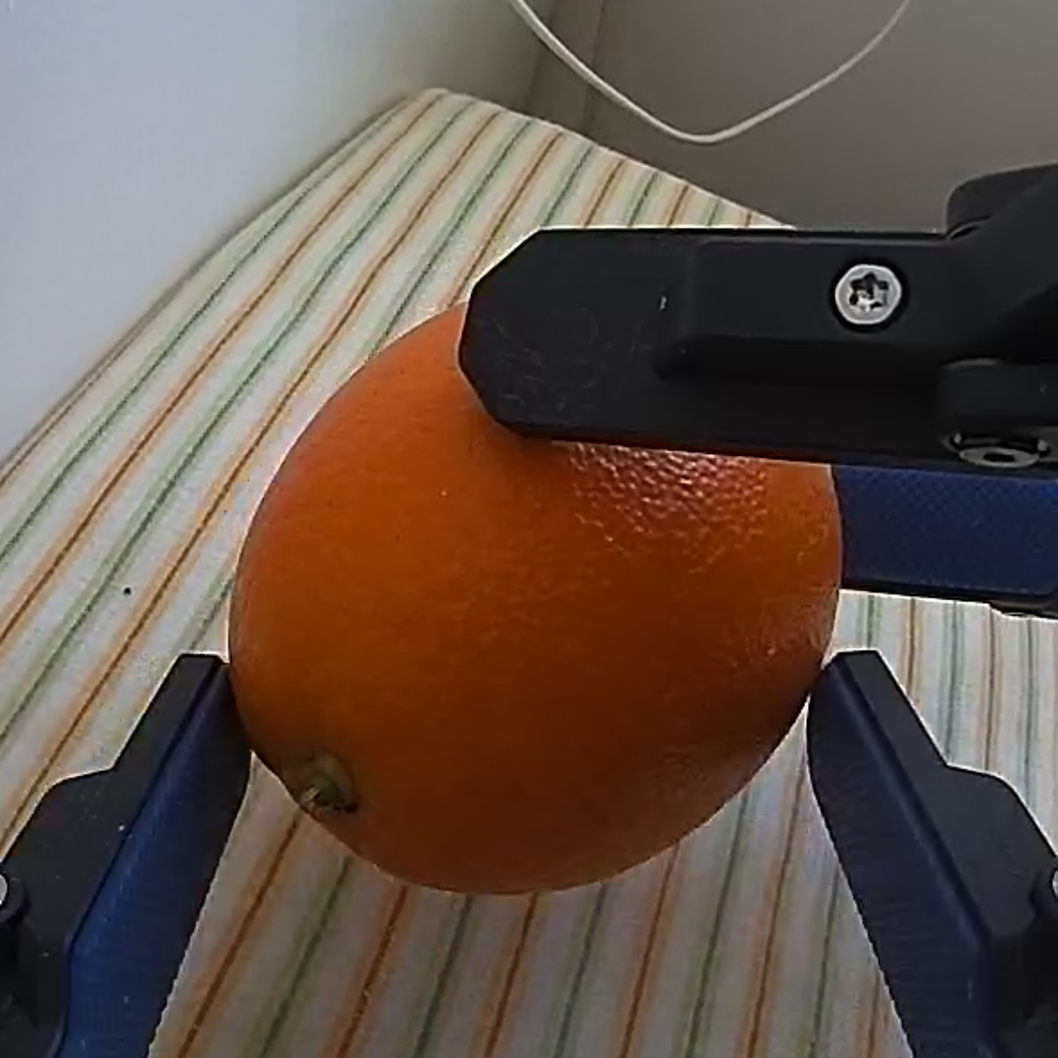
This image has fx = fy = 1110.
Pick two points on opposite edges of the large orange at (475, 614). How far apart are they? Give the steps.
Actual size ≈ 5.7 cm
Edge pixels: (253, 518), (774, 743)
Size in pixels = √((774 − 253)² + (743 − 518)²) = 568 px
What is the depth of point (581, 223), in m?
0.262
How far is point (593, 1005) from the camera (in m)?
0.132
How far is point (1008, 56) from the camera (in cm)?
37.1
